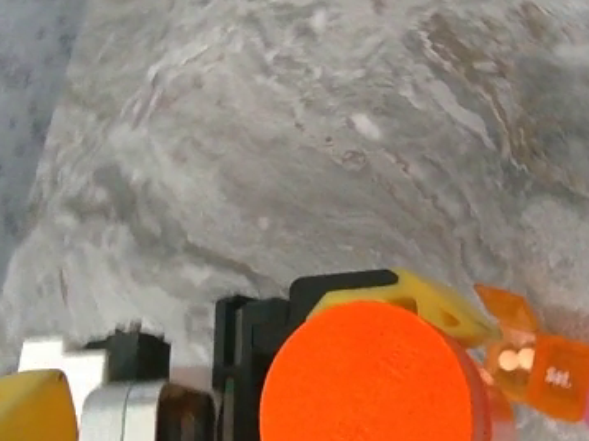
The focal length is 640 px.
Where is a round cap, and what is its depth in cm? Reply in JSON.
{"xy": [375, 427], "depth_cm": 13.9}
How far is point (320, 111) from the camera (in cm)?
50.8
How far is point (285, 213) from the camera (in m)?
0.501
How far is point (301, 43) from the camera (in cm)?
53.7
